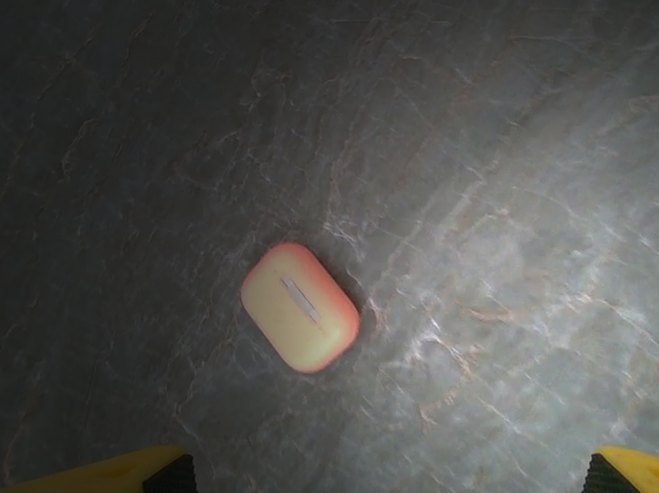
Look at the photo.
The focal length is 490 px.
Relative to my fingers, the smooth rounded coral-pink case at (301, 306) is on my left.
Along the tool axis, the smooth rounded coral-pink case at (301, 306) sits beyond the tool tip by 13 centimeters.
